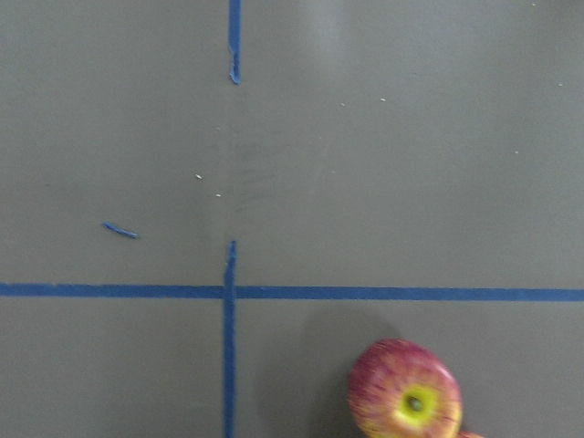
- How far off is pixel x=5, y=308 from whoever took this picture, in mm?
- It's about 321 millimeters away.
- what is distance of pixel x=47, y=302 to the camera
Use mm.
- Estimated at 323 millimeters.
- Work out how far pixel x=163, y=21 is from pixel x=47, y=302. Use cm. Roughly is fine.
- They're about 25 centimeters apart.
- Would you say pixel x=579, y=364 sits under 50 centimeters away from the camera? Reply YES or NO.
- YES
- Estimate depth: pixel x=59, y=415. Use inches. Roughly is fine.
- 12 inches from the camera.
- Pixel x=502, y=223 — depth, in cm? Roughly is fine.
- That's 35 centimeters.
